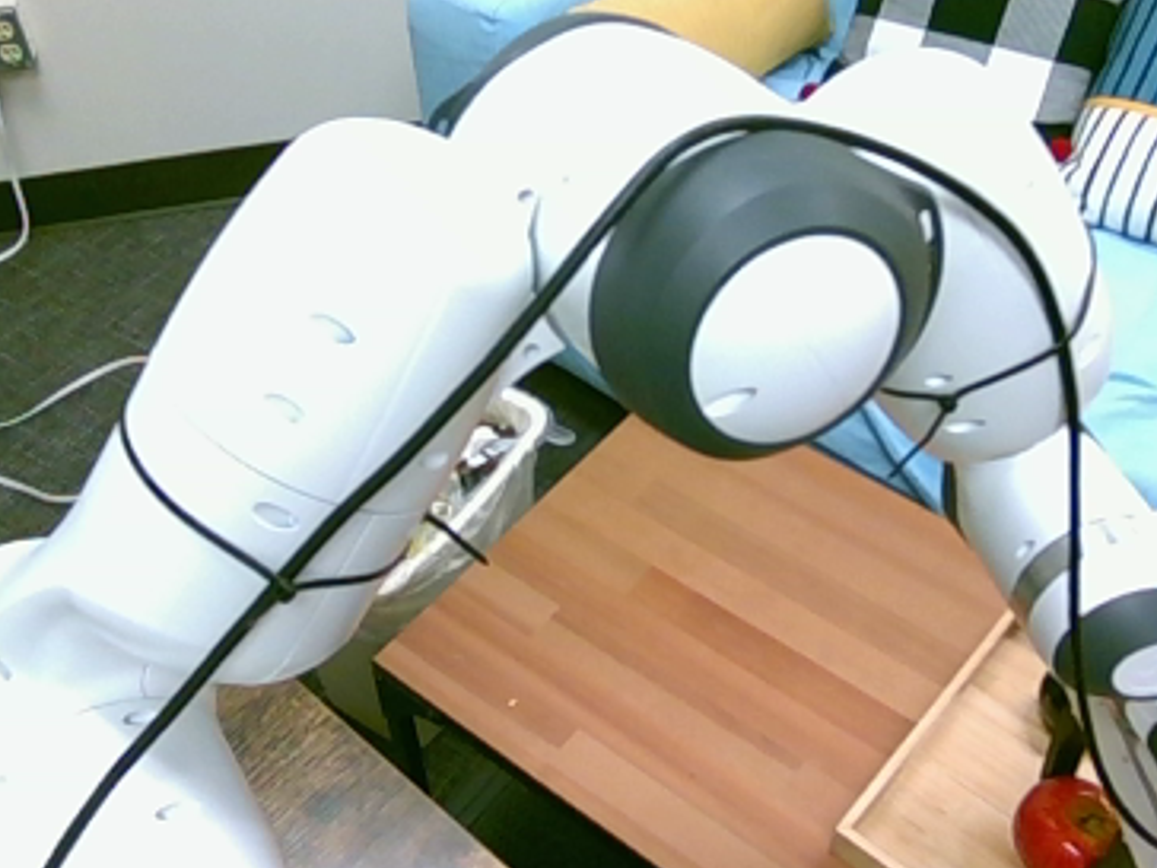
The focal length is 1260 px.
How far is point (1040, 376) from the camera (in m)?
0.491
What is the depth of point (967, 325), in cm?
46.8
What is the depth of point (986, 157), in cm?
43.8
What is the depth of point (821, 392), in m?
0.383
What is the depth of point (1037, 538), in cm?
68.7
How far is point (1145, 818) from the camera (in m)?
0.764
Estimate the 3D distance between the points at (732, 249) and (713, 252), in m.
0.005
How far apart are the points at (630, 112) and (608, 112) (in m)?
0.009
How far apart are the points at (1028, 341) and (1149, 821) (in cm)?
42.6
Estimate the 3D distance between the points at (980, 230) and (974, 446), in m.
0.111
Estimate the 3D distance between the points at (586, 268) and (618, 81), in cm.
7.2
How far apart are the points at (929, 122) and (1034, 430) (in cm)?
14.6
